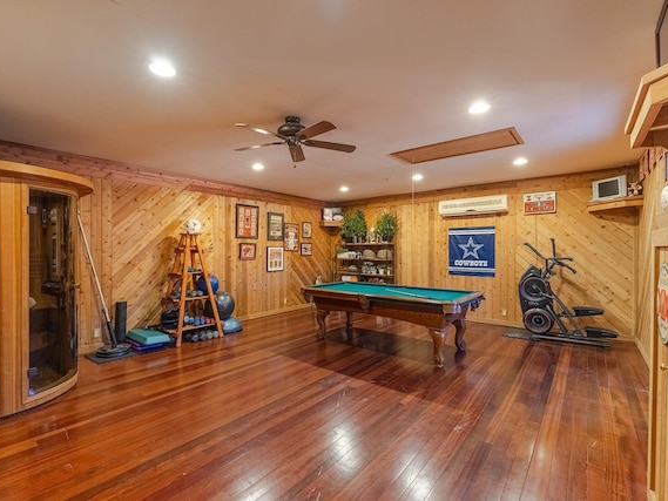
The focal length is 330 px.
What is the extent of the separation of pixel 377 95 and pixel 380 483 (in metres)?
2.83

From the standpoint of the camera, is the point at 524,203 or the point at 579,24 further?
the point at 524,203

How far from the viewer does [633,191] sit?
4.99m

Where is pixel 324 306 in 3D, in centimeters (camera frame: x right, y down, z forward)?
(-16, 89, 520)

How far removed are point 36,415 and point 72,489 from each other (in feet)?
4.32

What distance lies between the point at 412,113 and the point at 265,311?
5.29 m

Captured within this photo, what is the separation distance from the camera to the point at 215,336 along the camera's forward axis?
5.28 m

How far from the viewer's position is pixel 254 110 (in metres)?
3.04

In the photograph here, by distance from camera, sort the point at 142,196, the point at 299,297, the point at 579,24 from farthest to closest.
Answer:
the point at 299,297, the point at 142,196, the point at 579,24

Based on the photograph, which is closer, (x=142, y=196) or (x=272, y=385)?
(x=272, y=385)

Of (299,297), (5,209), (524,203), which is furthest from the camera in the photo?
(299,297)

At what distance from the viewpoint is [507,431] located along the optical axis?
8.71ft

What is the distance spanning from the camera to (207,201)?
6.07 meters

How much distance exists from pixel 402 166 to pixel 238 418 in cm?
407

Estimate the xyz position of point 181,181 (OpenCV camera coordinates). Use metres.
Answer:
(-2.67, -1.21, 5.70)

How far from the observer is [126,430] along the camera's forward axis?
2.57 m

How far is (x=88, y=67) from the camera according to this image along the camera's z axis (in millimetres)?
2278

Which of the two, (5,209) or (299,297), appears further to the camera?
(299,297)

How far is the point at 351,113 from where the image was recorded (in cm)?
313

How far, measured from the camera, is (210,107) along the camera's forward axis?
9.72 ft

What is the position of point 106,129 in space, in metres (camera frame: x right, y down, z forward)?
(-2.45, -1.30, 3.48)

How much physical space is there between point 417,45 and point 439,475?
8.95 feet

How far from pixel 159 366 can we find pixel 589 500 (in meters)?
4.12
